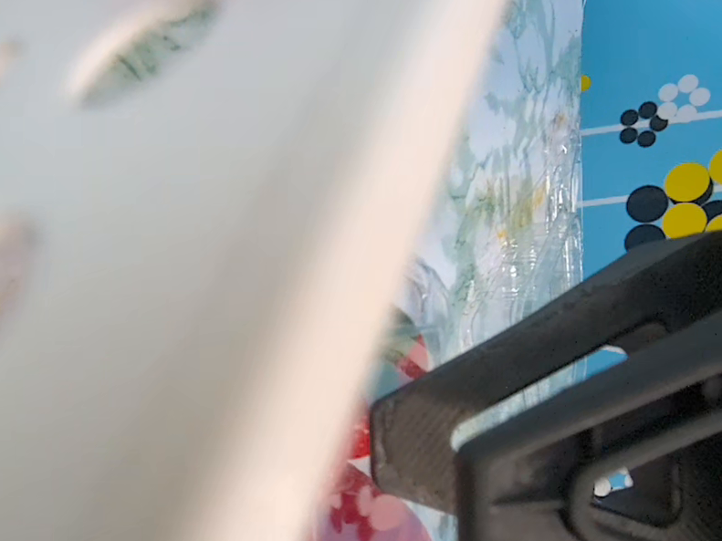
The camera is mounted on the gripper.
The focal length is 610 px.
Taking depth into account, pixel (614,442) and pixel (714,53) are 56.0 cm apart.
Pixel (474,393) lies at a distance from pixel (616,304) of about 3.3 cm.
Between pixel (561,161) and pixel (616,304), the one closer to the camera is pixel (616,304).
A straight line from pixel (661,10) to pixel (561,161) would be 18.4 cm long.
